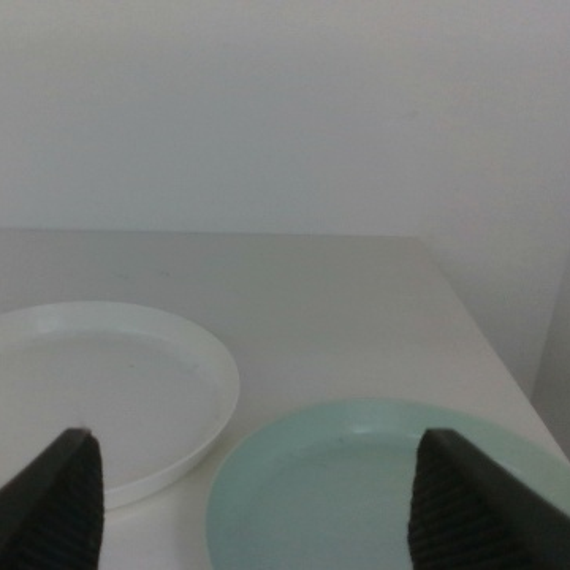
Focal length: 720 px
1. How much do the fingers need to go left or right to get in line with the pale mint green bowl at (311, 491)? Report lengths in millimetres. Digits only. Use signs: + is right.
35
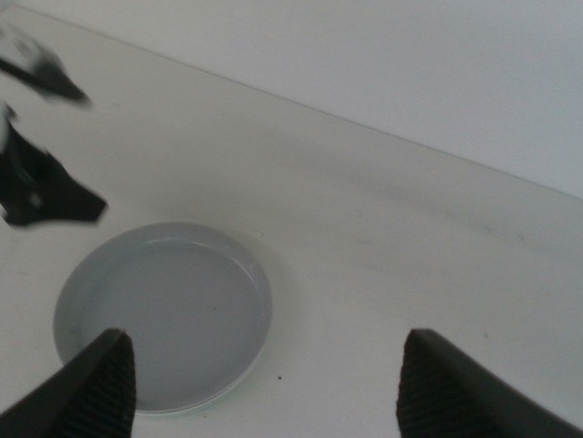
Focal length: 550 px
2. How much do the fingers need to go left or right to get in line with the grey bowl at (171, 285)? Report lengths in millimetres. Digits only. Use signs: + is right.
-73
